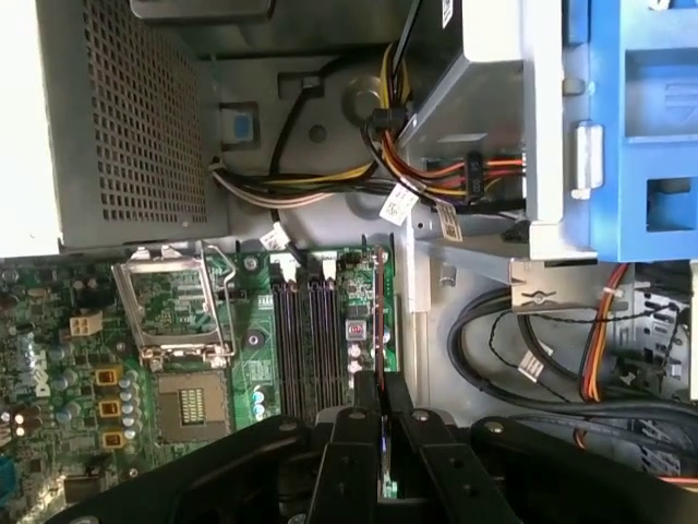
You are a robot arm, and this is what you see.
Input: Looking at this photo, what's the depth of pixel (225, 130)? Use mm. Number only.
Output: 241
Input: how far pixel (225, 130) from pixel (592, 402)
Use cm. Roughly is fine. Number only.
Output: 25
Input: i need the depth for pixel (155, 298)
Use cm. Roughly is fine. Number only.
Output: 24
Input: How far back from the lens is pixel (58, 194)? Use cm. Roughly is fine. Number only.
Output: 9
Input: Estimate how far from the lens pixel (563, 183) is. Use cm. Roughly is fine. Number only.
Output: 10
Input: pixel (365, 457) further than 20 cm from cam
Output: no
